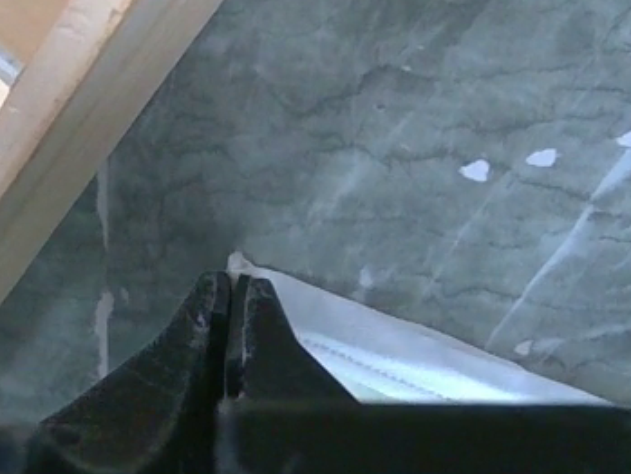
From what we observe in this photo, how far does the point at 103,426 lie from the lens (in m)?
0.078

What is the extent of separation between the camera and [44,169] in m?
0.105

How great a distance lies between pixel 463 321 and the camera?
147 mm

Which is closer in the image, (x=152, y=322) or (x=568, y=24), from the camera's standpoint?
(x=568, y=24)

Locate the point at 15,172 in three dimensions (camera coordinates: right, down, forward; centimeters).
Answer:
(-3.7, -0.8, 9.4)

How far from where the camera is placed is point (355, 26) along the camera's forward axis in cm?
12.7

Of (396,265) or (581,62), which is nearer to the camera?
(581,62)

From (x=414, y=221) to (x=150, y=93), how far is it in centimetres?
5.2

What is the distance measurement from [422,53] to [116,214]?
0.224 ft

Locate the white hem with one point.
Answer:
[575,397]

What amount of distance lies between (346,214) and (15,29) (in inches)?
2.75

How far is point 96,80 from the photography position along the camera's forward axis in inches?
3.65

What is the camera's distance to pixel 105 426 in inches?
3.09

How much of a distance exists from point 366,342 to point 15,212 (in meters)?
0.071

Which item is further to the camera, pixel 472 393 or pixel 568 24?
pixel 472 393

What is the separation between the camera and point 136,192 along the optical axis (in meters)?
0.151

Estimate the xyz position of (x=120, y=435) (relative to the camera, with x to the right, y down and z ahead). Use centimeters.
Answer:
(-1.9, 1.9, 7.6)

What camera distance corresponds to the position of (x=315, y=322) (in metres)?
0.153
